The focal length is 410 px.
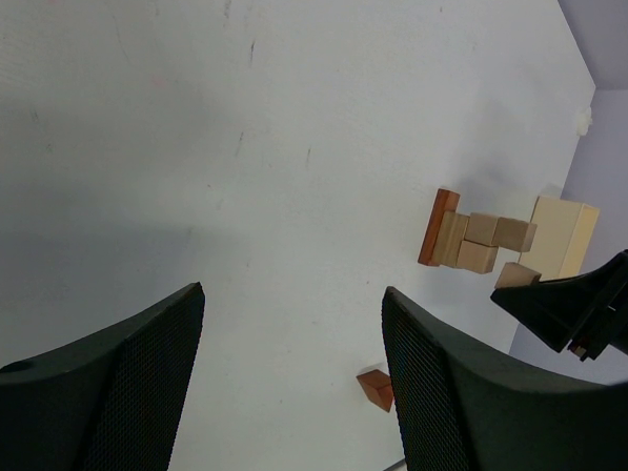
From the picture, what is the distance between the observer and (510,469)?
60 millimetres

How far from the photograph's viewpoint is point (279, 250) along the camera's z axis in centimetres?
32.0

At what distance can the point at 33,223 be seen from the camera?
197 millimetres

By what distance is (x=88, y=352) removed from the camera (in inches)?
3.25

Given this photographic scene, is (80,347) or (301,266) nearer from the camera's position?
(80,347)

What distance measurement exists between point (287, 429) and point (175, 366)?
1.012 feet

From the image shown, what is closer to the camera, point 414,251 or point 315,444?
point 315,444

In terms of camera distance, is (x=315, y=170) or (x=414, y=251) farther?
(x=414, y=251)

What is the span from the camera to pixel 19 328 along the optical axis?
20.4 centimetres

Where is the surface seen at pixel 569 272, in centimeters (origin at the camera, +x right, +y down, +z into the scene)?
(49.5, 7.2, 79.9)

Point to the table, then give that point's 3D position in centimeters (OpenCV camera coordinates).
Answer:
(181,147), at (-7.8, -5.2, 24.2)

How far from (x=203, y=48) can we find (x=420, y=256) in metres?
0.336

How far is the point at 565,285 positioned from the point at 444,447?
1.125ft

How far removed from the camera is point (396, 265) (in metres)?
0.451

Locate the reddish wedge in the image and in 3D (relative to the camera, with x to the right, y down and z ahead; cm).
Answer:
(375, 387), at (6.5, 16.3, 43.8)

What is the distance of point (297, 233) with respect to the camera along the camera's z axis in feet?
1.081

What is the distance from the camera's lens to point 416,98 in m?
0.396

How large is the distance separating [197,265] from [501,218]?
0.311 m

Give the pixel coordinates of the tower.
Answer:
(465, 236)

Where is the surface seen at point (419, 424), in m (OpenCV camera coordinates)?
(0.025, 0.046, 0.099)
